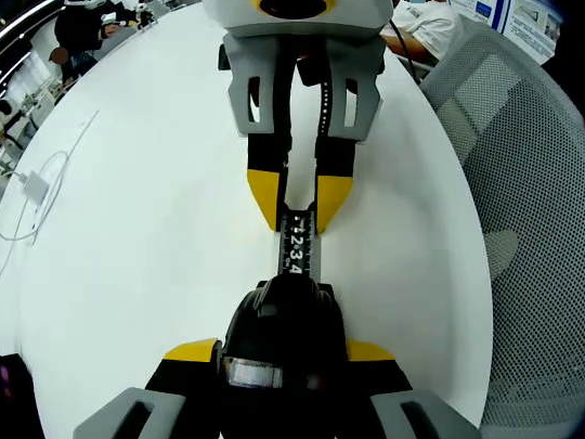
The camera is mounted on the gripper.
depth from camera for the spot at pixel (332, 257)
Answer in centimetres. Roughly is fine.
I'd estimate 17 centimeters.

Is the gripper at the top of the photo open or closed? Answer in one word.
Closed

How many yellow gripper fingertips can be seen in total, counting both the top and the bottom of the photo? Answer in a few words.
Four yellow fingertips

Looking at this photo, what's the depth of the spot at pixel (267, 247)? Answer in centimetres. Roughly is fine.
It's 17 centimeters away.

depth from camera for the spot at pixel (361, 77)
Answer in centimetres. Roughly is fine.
The camera is 10 centimeters from the spot at pixel (361, 77).

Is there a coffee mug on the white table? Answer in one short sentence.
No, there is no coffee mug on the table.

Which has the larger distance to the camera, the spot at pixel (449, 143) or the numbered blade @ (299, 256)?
The spot at pixel (449, 143), I'd say.

